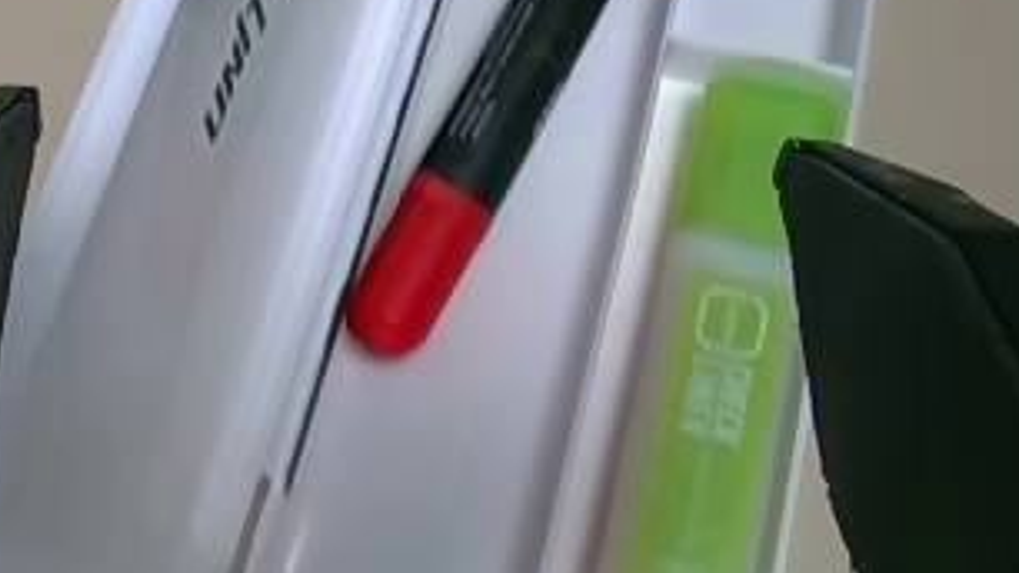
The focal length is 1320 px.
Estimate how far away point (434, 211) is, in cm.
24.5
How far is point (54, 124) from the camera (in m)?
0.28
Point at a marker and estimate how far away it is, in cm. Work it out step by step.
Location: (537, 41)
Opposite edges: (472, 71), (548, 112)
Apparent size = √((548 - 472)² + (112 - 71)²) = 86 px
Actual size ≈ 1.7 cm
Depth = focal length · actual size / apparent size = 1320 · 1.7 / 86 = 26.1 cm
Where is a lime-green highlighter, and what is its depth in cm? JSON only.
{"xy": [707, 441], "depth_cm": 22.4}
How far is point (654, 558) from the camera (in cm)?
21.9
